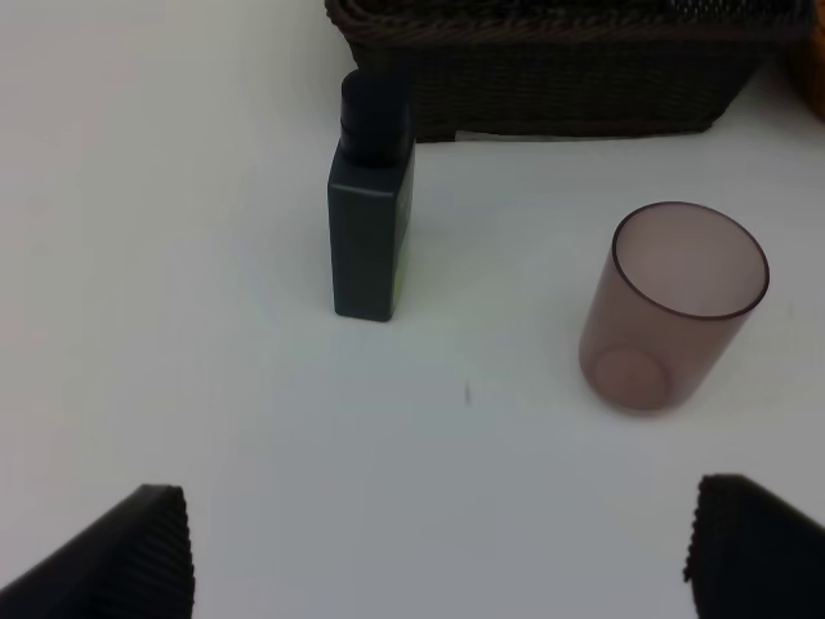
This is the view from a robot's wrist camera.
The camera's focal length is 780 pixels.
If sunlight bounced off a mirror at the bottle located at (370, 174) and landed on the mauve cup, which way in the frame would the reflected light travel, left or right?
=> right
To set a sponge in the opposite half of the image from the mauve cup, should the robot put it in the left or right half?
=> left
